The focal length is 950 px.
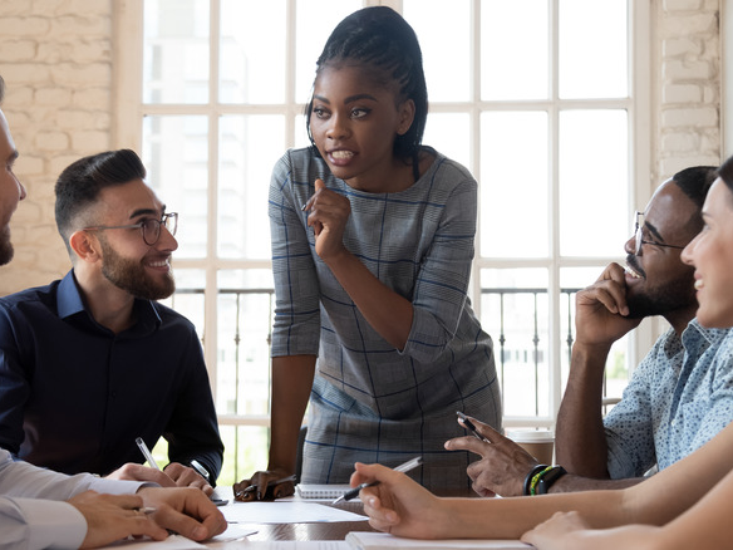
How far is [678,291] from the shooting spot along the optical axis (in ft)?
5.91

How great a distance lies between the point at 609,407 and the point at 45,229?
2469 mm

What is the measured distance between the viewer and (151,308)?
223 cm

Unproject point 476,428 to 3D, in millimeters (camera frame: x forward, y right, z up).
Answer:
(1684, 194, -271)

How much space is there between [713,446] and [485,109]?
2959 mm

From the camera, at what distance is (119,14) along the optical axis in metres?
4.10

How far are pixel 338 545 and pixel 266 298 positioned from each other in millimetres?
3132

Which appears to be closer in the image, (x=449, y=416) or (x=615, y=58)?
(x=449, y=416)

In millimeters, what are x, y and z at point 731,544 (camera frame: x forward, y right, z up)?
(929, 353, -260)

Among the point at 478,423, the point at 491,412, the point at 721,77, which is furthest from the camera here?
the point at 721,77

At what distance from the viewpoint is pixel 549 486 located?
5.08 ft

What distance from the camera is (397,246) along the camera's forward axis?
1.85m

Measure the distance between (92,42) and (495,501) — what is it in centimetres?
334

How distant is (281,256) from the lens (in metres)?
1.85

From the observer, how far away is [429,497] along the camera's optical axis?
3.93 ft

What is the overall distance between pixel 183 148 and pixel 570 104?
1.66 metres

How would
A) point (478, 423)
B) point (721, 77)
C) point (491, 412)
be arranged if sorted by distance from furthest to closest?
point (721, 77)
point (491, 412)
point (478, 423)

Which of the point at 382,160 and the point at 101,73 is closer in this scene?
the point at 382,160

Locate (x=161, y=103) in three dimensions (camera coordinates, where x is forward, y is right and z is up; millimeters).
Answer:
(4101, -889, 742)

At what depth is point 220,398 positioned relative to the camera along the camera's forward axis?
13.6 ft

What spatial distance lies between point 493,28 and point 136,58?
1.54m

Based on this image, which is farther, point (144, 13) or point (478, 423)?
point (144, 13)

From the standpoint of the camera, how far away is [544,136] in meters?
4.02
